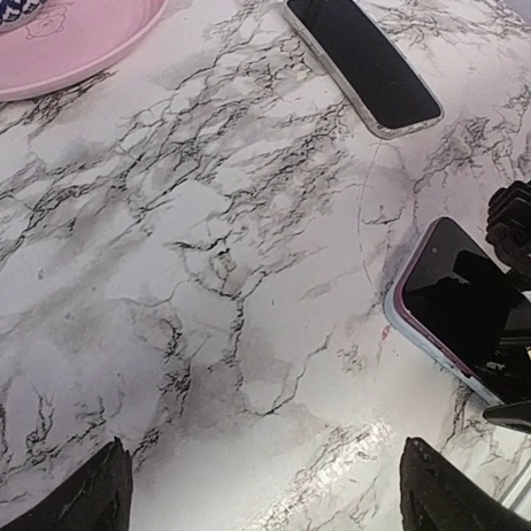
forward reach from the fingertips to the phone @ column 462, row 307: 0.11 meters.
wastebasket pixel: Wastebasket not found.
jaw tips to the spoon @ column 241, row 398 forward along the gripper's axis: No spoon in view.
